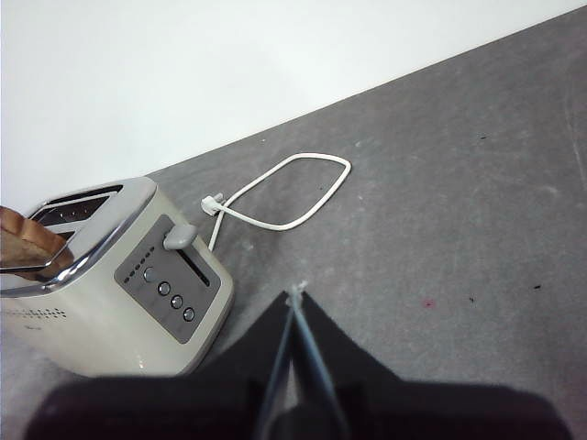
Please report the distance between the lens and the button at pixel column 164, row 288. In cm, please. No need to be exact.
Approx. 39 centimetres.
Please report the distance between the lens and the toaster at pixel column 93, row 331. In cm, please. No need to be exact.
Approx. 37 centimetres.
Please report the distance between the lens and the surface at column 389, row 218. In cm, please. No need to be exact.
Approx. 49 centimetres.
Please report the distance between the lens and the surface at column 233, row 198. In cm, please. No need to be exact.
Approx. 69 centimetres.
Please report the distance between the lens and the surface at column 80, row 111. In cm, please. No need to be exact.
Approx. 88 centimetres.
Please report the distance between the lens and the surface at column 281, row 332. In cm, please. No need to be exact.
Approx. 10 centimetres.
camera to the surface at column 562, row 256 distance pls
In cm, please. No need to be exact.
Approx. 35 centimetres.
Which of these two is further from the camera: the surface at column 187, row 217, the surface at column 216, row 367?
The surface at column 187, row 217.
